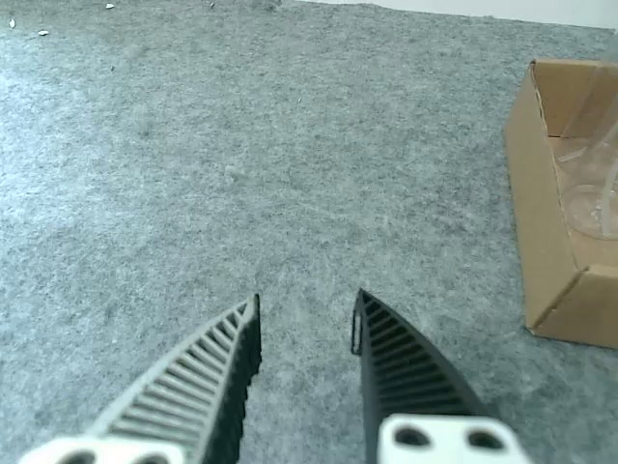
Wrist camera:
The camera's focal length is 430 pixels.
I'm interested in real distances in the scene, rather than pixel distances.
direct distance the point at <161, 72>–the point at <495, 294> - 27.0 centimeters.
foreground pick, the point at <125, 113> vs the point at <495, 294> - The point at <495, 294>.
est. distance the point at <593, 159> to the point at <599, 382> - 13.2 centimeters.
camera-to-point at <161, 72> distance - 31.9 centimeters.
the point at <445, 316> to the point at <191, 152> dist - 18.0 centimeters.
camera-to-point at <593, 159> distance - 25.3 centimeters.
